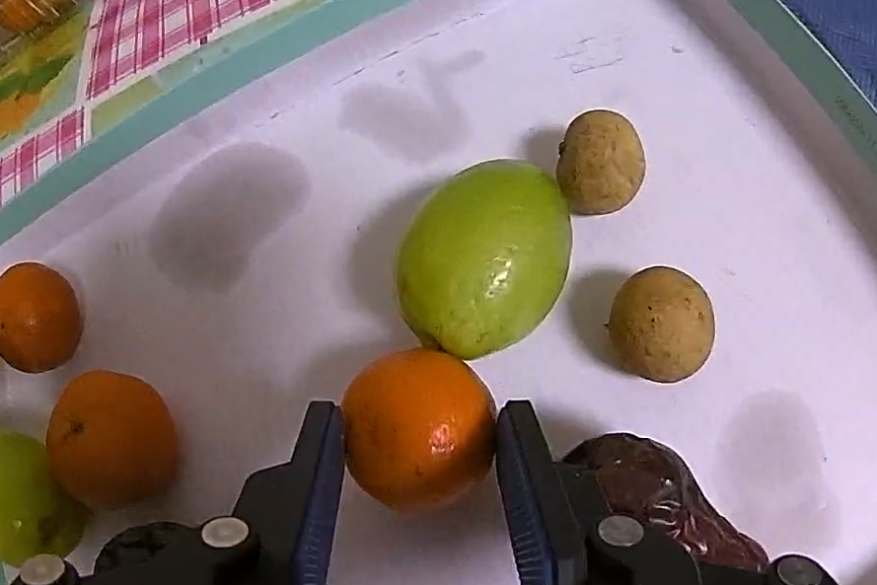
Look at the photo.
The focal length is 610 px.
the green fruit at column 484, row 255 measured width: 3.7 cm
